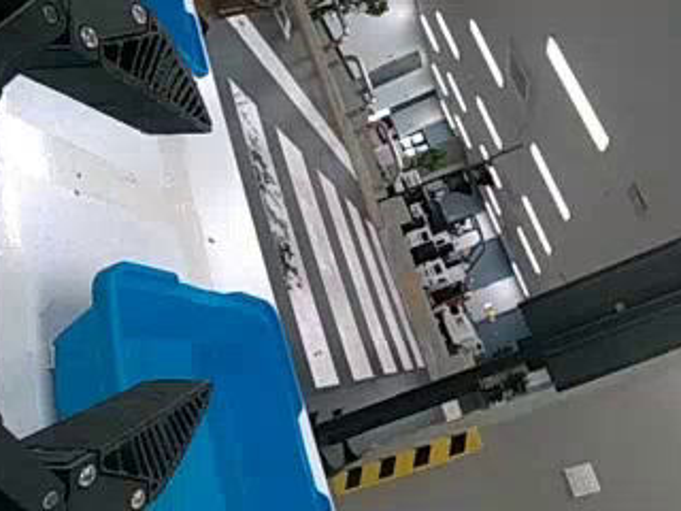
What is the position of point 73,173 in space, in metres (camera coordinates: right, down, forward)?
(-0.235, -0.073, 0.426)

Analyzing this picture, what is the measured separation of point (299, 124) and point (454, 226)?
3.514 meters

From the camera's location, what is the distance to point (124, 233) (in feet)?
1.500

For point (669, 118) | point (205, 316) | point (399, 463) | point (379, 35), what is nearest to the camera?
point (205, 316)

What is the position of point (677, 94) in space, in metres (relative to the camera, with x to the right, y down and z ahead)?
(2.208, -1.055, 2.830)

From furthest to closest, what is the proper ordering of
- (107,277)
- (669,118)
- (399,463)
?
(669,118), (399,463), (107,277)

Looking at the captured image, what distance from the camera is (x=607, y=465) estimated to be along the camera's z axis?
1987 millimetres

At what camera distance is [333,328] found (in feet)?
10.998

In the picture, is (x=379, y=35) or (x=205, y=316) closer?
(x=205, y=316)

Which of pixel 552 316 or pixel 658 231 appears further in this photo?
pixel 658 231

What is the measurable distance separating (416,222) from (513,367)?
19.930ft

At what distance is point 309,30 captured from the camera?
722.5 centimetres

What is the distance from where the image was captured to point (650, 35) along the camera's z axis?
288.7 centimetres

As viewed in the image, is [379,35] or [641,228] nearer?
[641,228]

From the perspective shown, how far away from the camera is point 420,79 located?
704.7cm

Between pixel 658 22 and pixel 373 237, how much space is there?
427.4 cm

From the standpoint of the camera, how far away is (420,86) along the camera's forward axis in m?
7.041

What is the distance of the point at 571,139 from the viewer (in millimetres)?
5035

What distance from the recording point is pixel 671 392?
6.454 feet

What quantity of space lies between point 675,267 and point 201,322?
1.652 meters

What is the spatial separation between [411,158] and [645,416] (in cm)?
552.6

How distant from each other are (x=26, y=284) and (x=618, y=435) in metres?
2.368

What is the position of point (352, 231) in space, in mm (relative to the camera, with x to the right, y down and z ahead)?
(144, -281, 5309)
